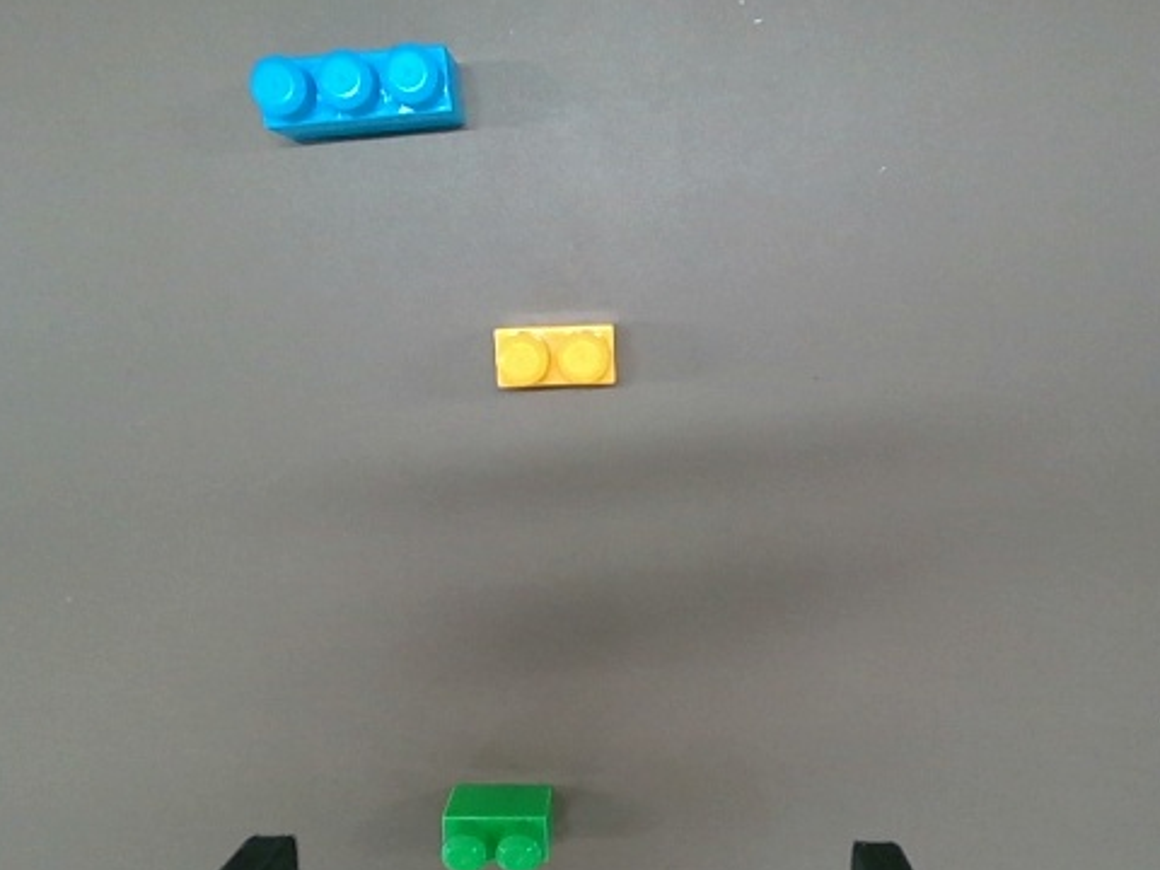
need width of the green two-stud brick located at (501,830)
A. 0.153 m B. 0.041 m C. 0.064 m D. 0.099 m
C
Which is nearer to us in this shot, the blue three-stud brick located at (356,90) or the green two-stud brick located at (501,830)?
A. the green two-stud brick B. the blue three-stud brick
B
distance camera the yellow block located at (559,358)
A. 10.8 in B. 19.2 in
B
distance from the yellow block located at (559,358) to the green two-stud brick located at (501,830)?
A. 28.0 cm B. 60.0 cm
A
